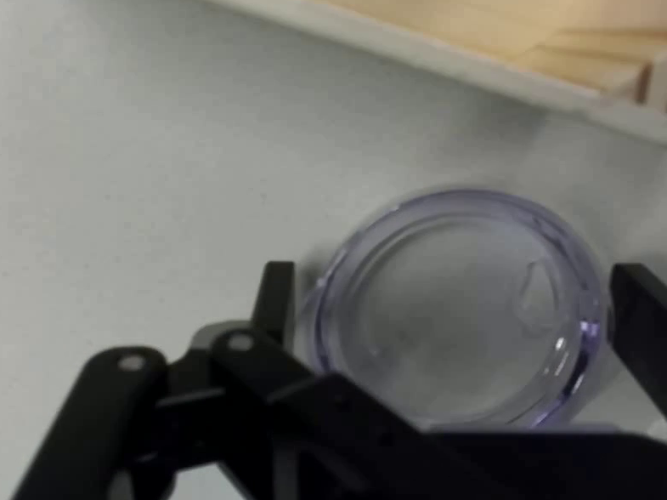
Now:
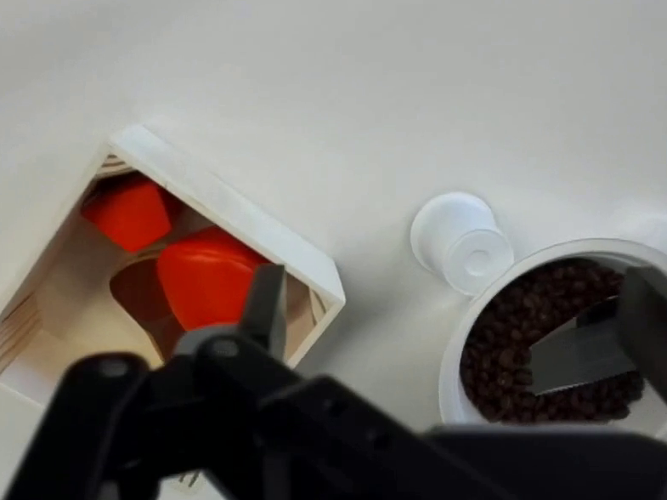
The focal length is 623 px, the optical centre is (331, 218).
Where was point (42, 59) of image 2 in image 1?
out of view
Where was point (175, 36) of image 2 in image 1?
out of view
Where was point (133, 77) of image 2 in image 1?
out of view
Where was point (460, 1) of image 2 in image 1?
out of view
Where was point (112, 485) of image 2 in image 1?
on the gripper
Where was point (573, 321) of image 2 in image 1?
out of view
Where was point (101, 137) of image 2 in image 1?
out of view
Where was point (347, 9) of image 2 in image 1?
out of view
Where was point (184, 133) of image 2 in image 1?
out of view
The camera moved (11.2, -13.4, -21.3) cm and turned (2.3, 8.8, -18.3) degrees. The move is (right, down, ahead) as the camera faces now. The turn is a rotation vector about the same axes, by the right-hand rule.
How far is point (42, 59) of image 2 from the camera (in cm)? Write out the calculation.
Same point in image 1: out of view, so can't triangulate
Depth ≈ 31.6 cm
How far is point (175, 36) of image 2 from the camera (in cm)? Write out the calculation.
Same point in image 1: out of view, so can't triangulate
Depth ≈ 31.9 cm
